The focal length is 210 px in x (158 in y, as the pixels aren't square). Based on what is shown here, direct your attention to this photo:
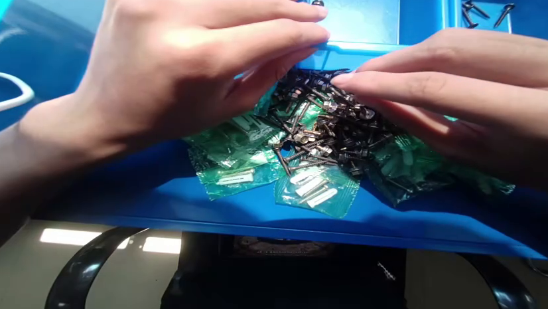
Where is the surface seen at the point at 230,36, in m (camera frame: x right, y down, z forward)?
(-0.016, -0.055, 0.066)

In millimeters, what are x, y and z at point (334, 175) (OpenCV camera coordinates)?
(47, 20, 163)

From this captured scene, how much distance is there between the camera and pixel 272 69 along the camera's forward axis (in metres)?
0.106

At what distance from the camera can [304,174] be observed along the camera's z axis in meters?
0.164

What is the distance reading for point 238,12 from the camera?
0.072m

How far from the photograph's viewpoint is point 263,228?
177mm

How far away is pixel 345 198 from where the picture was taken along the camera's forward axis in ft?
0.540

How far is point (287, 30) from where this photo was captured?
2.96 inches

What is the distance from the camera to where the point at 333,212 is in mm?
166

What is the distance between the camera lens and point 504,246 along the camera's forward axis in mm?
161

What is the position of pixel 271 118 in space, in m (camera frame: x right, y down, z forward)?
(-0.002, -0.036, 0.152)

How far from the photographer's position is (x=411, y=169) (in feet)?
0.504
